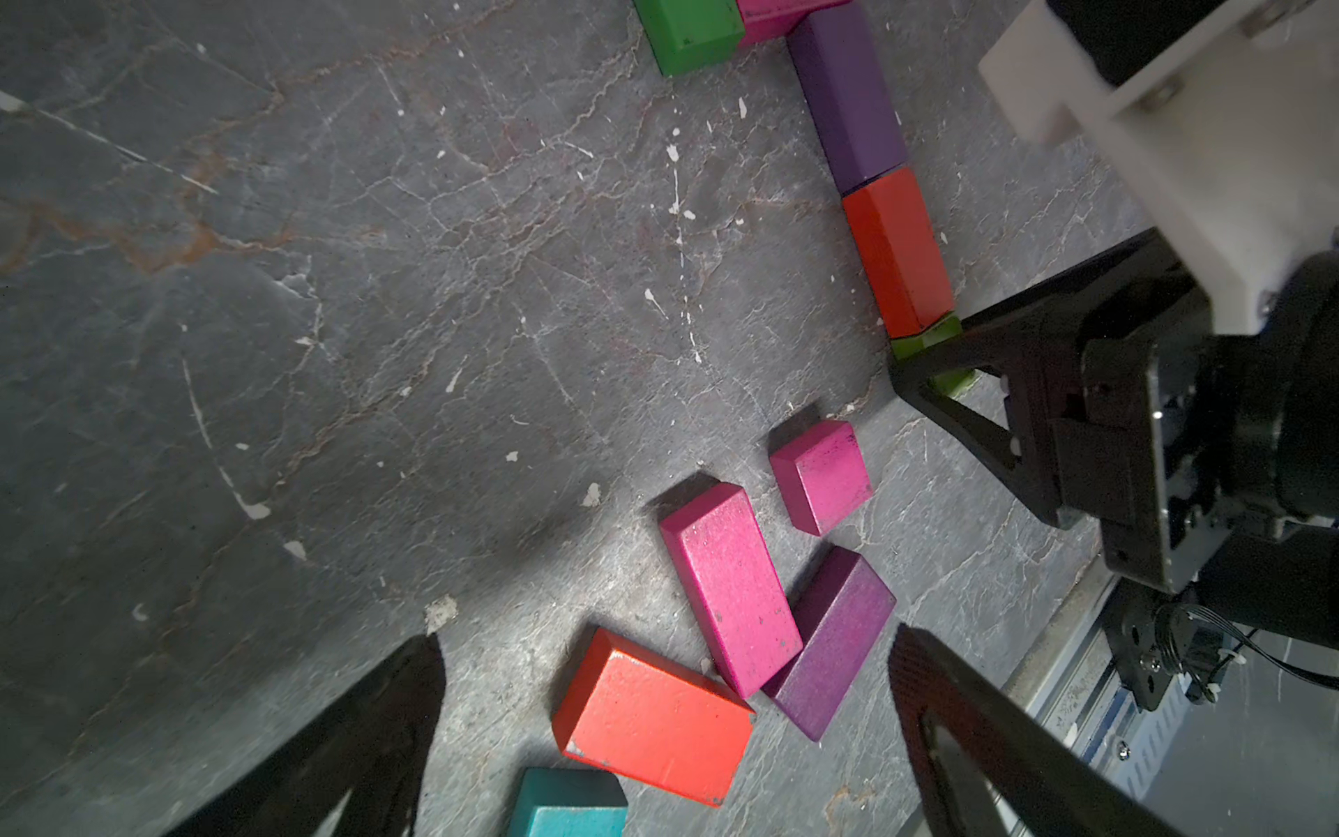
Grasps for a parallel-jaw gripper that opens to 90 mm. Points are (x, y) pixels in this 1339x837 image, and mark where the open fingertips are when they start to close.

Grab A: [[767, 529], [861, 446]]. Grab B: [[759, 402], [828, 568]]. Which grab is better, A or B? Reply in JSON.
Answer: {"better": "A", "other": "blocked"}

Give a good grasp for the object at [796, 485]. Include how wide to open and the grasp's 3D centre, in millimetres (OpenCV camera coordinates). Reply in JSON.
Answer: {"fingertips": [[790, 551], [826, 401]], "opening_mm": 57, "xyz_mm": [55, 27, 184]}

